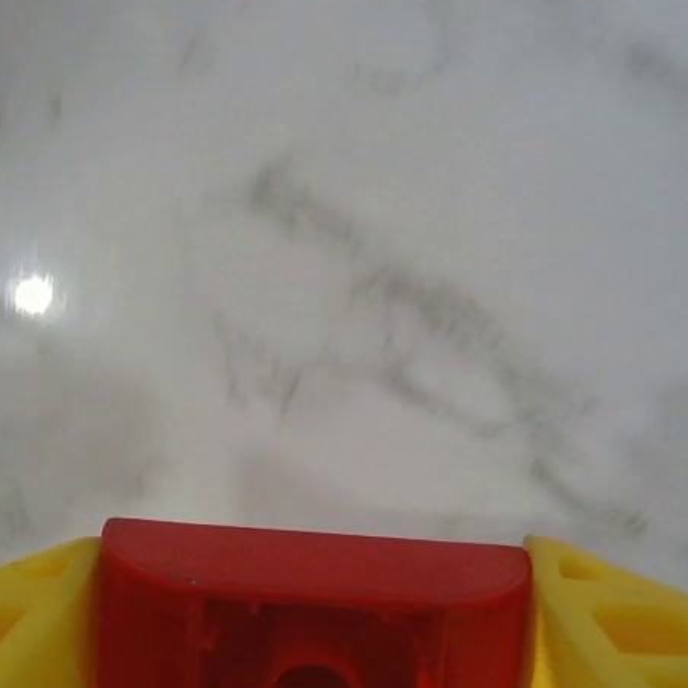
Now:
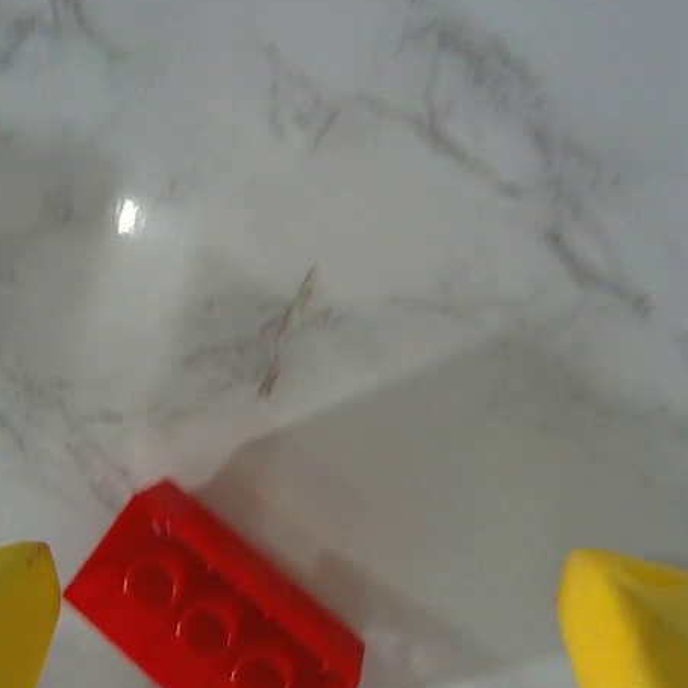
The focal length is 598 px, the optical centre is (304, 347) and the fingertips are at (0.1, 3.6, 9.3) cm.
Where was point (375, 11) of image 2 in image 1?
[316, 268]
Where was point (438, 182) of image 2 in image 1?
[415, 434]
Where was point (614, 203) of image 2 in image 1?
[593, 432]
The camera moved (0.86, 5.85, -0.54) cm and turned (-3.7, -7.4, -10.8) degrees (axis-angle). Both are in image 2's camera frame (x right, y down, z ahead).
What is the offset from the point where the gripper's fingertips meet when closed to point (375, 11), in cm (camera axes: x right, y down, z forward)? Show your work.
Match in image 1: (316, 268)
Lens distortion: small
Corrected for the turn = (316, 268) rotated by (3.7, 7.4, 10.8) degrees = (413, 238)
Disparity in y = 238 − 11 = 227 px
Pixels from centre = 238 − 347 = -109 px
Depth = (focal length × move down − pixels from centre × move ahead) / disparity = (598 × 5.85 − (-109) × (-0.54)) / 227 = (3498.3 − 58.86) / 227 = 3439.44 / 227 = 15.2 cm
Right of the camera = (x − centre x) × depth / focal length = (375 − 304) × 15.2 / 598 = 1.8 cm
Down from the camera = (y − centre y) × depth / focal length = (11 − 347) × 15.2 / 598 = -8.5 cm
Offset = (right, down, depth) − fingertips = (1.8, -8.5, 15.2) − (0.1, 3.6, 9.3) = (1.7, -12.1, 5.9) cm
If I closed now, would that point be between the fingertips? no
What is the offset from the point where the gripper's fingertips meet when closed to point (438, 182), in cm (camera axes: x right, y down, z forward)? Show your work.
Match in image 1: (415, 434)
Lens distortion: small
Corrected for the turn = (415, 434) rotated by (3.7, 7.4, 10.8) degrees = (480, 424)
Disparity in y = 424 − 182 = 242 px
Pixels from centre = 424 − 347 = 77 px
Depth = (focal length × move down − pixels from centre × move ahead) / disparity = (598 × 5.85 − 77 × (-0.54)) / 242 = (3498.3 − (-41.58)) / 242 = 3539.88 / 242 = 14.6 cm
Right of the camera = (x − centre x) × depth / focal length = (438 − 304) × 14.6 / 598 = 3.3 cm
Down from the camera = (y − centre y) × depth / focal length = (182 − 347) × 14.6 / 598 = -4.0 cm
Offset = (right, down, depth) − fingertips = (3.3, -4.0, 14.6) − (0.1, 3.6, 9.3) = (3.2, -7.6, 5.3) cm
If I closed now, would that point be between the fingertips? no
